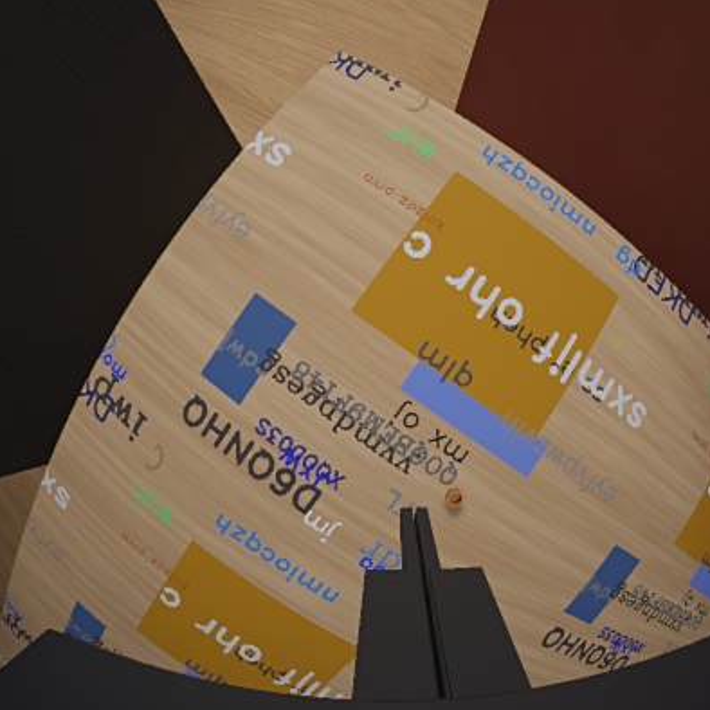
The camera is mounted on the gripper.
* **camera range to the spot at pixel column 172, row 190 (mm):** 588
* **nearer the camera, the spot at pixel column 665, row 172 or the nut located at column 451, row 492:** nut located at column 451, row 492
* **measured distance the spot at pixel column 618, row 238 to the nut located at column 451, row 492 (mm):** 194
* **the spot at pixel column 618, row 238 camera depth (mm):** 224
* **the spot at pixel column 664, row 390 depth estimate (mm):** 220
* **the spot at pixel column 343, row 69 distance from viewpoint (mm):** 237
